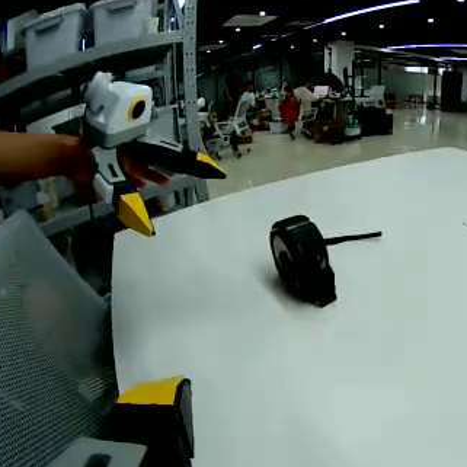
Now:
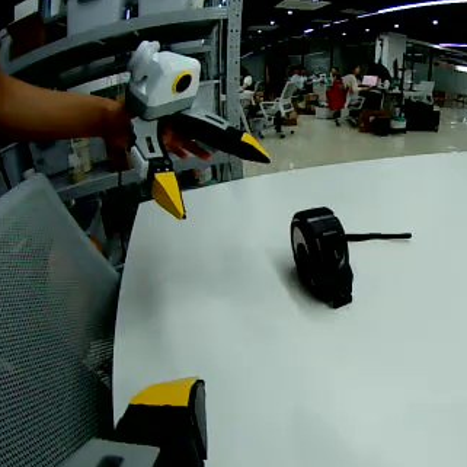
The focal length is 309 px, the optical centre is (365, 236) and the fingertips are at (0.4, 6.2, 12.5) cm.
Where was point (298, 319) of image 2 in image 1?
[285, 324]
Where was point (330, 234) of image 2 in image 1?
[310, 239]
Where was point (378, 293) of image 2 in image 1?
[359, 292]
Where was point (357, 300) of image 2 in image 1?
[340, 299]
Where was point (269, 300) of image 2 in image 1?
[254, 309]
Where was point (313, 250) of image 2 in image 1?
[295, 256]
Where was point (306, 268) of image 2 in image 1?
[289, 273]
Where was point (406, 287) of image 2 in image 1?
[384, 282]
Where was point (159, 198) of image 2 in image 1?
[128, 219]
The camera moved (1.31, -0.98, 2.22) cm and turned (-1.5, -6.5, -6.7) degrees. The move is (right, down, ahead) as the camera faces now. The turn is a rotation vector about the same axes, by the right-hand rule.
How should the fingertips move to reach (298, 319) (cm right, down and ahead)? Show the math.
Match in image 1: (285, 324)
Lens distortion: too large to triangulate
Depth ≈ 30.9 cm
Right of the camera ≈ -7.0 cm
Down from the camera ≈ 8.7 cm
Offset = (right, down, depth) - fingertips = (-7.0, 8.7, 30.9) - (0.4, 6.2, 12.5) = (-7.4, 2.5, 18.4) cm
Between the fingers? no
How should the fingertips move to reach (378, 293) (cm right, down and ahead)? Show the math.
Match in image 1: (359, 292)
Lens distortion: too large to triangulate
Depth ≈ 35.4 cm
Right of the camera = (x - centre x) · depth / focal length = (378 - 365) · 35.4 / 309 = 1.5 cm
Down from the camera = (y - centre y) · depth / focal length = (293 - 236) · 35.4 / 309 = 6.5 cm
Offset = (right, down, depth) - fingertips = (1.5, 6.5, 35.4) - (0.4, 6.2, 12.5) = (1.1, 0.3, 22.9) cm
Between the fingers? no
